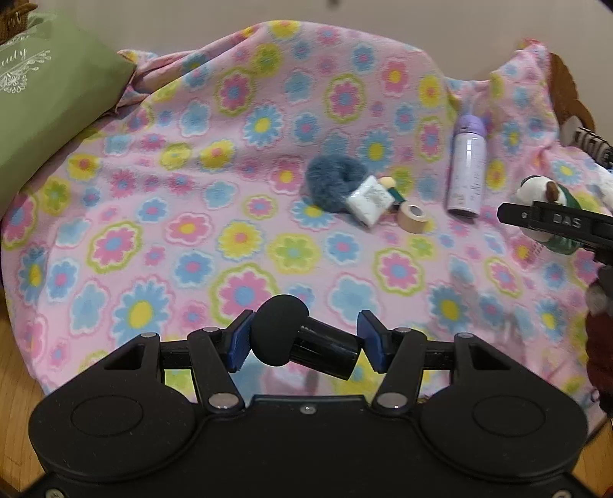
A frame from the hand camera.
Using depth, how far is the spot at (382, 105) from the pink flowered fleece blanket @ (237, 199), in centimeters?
~27.6 centimetres
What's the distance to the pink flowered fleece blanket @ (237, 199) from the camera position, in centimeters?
~38.8 centimetres
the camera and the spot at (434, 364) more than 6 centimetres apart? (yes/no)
Yes
